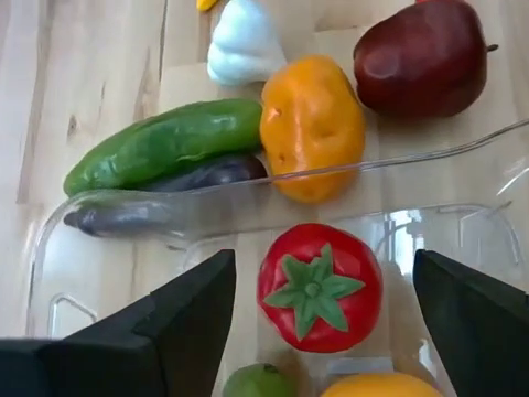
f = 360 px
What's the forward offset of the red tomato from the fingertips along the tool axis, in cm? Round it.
5
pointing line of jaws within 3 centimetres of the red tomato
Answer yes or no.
no
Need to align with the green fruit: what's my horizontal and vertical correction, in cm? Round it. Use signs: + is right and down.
[-3, 11]
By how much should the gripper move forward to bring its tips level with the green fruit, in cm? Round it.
6
